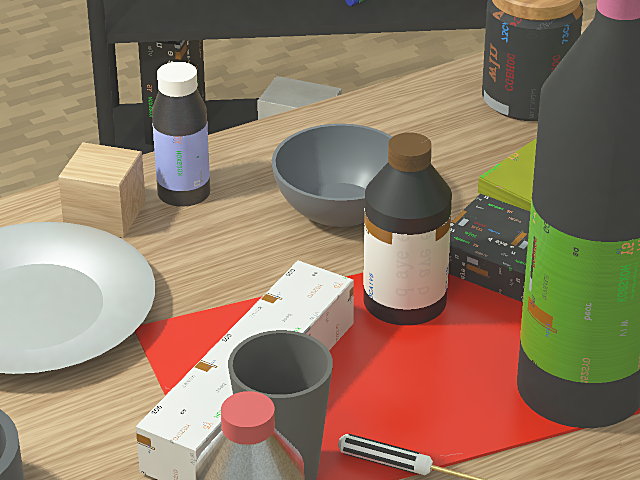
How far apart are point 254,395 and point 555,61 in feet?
1.878

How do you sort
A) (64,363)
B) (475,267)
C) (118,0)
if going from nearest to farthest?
(64,363) < (475,267) < (118,0)

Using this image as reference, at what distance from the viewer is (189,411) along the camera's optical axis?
1150mm

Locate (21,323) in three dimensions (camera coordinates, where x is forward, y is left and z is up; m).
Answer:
(1.282, 0.214, -0.060)

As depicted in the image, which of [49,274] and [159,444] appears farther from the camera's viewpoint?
[49,274]

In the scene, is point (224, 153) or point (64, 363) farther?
point (224, 153)

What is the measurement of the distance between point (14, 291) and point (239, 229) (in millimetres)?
184

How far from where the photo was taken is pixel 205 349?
4.148 ft

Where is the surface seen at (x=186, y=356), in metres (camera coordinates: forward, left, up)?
(1.258, 0.094, -0.082)

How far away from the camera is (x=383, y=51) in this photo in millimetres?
3169

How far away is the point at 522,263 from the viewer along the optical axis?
1.300 meters

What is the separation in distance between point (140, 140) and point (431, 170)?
1.332 meters

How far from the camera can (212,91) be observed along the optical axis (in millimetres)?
3062

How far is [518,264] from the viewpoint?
1299mm

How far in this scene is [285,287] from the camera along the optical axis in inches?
49.38

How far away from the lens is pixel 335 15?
7.808 ft

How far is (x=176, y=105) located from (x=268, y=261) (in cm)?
13.8
